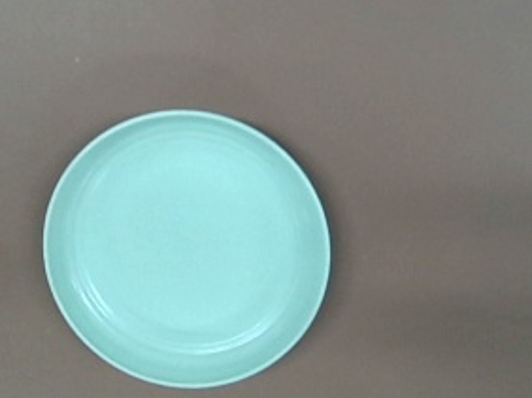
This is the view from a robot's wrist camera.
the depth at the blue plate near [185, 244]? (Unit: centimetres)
around 52.3 centimetres
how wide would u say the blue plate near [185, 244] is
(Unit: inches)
around 7.8 inches
